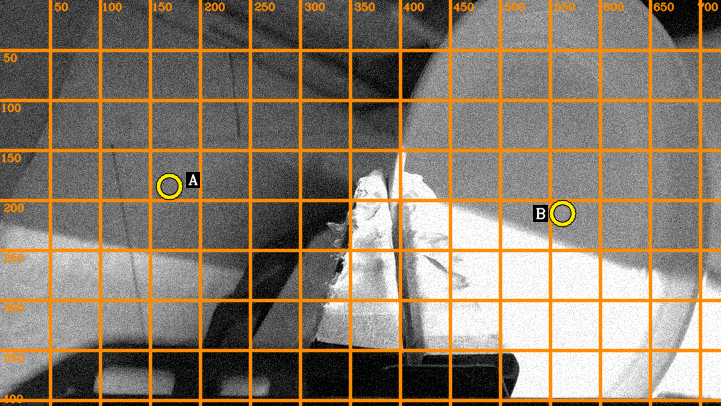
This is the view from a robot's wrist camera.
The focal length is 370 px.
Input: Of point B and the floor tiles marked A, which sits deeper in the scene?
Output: floor tiles marked A
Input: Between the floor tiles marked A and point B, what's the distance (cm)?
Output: 56.4
